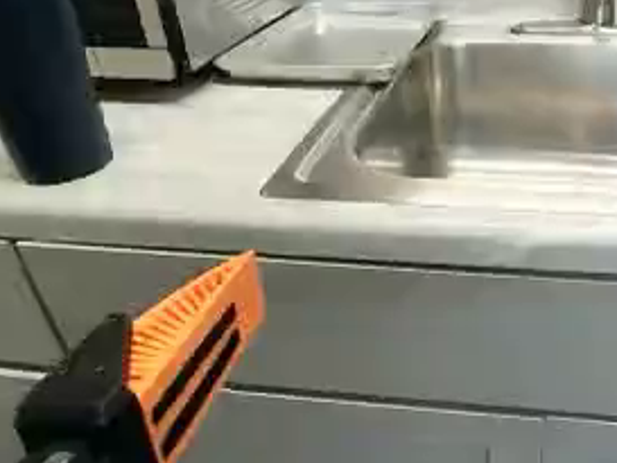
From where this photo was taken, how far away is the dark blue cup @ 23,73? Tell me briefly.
17.1 inches.

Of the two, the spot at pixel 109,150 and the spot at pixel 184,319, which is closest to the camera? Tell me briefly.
The spot at pixel 184,319, by the look of it.

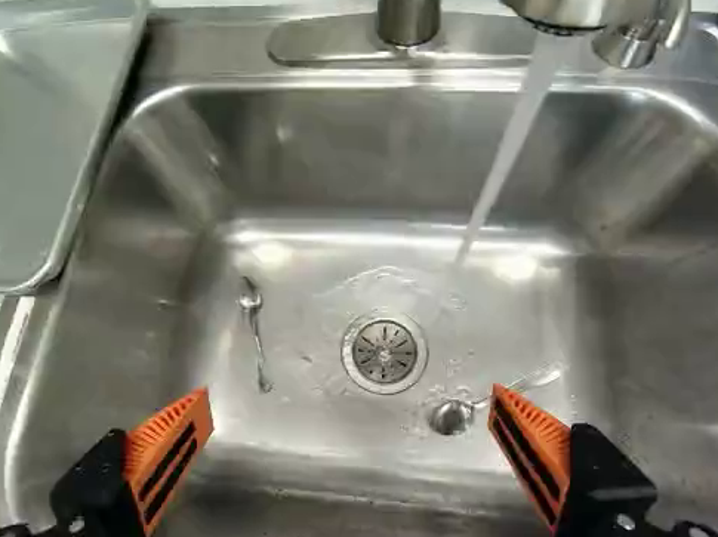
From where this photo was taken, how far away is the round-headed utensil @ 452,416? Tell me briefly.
15.7 inches.

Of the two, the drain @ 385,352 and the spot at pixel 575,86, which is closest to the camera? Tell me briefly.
The spot at pixel 575,86, by the look of it.

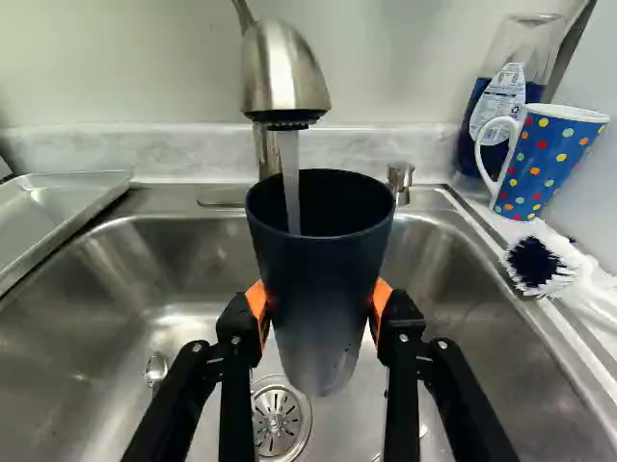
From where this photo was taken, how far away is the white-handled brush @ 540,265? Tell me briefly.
7.8 inches.

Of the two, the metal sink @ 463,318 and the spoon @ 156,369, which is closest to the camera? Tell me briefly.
The metal sink, by the look of it.

